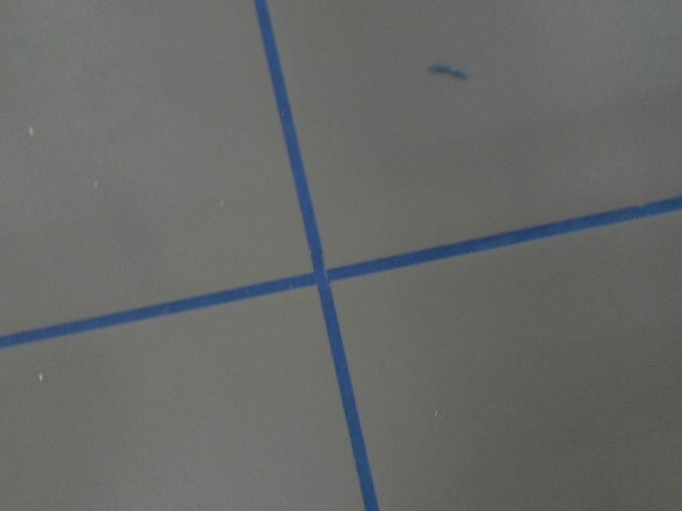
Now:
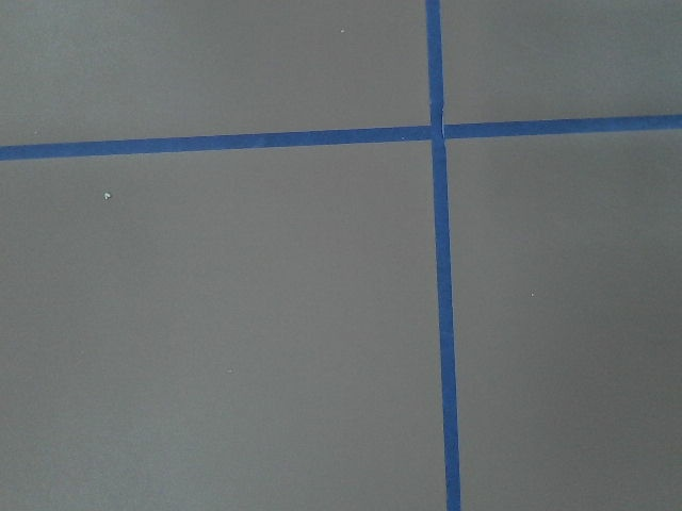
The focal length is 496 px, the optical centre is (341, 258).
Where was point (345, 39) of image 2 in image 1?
[227, 209]
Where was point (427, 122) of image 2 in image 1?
[311, 270]
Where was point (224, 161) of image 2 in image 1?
[139, 333]
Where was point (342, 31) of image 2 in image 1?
[223, 202]
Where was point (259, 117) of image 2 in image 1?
[164, 289]
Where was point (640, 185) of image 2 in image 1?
[516, 295]
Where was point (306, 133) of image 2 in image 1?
[206, 297]
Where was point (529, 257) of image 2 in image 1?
[423, 377]
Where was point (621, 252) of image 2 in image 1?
[510, 360]
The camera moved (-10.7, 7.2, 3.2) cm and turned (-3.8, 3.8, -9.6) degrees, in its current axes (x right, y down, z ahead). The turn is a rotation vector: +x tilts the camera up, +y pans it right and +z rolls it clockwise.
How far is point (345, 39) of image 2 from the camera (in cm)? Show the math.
In image 1: (227, 209)
Lens distortion: small
With the camera's turn undone = (227, 209) rotated by (3.8, -3.8, 9.6) degrees = (203, 153)
Parallax in x = 203 - 345 = -142 px
Pixels from centre = 203 - 341 = -138 px
Depth = (focal length · move right - pixels from centre · move ahead) / parallax = (496 · (-10.7) - (-138) · 3.2) / (-142) = (-5307.2 - (-441.6)) / (-142) = -4865.6 / (-142) = 34.3 cm
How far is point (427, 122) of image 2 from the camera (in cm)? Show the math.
In image 1: (311, 270)
Lens distortion: small
With the camera's turn undone = (311, 270) rotated by (3.8, -3.8, 9.6) degrees = (279, 229)
Parallax in x = 279 - 427 = -148 px
Pixels from centre = 279 - 341 = -62 px
Depth = (focal length · move right - pixels from centre · move ahead) / parallax = (496 · (-10.7) - (-62) · 3.2) / (-148) = (-5307.2 - (-198.4)) / (-148) = -5108.8 / (-148) = 34.5 cm
